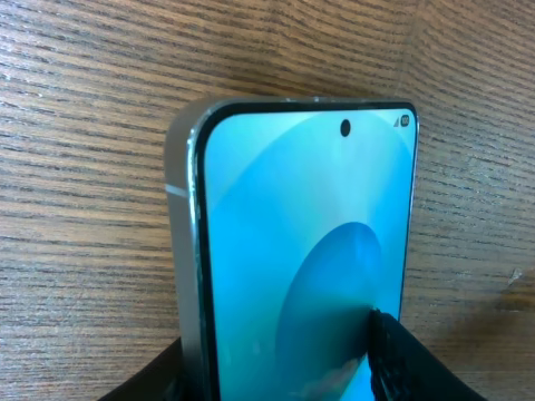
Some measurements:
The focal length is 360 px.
<question>Across and up/down, how far is the phone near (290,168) from where the TCP is pointing (cm)? Don't use digits.</question>
<answer>Left zero centimetres; up five centimetres</answer>
<question>distance from camera to the phone (cm)? Don't use digits.</question>
<answer>Seven centimetres</answer>
